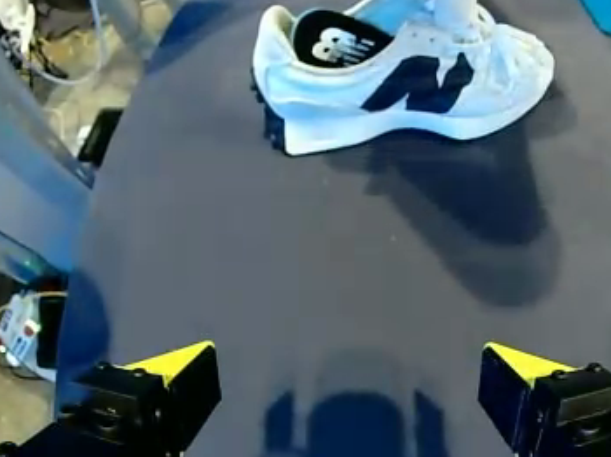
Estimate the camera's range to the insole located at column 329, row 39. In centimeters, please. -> 27.1 centimeters
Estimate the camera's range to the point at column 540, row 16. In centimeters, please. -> 36.8 centimeters
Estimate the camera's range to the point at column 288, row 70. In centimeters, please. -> 25.4 centimeters
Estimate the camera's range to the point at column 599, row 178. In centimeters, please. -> 27.0 centimeters
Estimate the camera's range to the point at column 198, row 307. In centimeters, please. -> 28.7 centimeters
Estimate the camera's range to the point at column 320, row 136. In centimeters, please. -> 31.2 centimeters
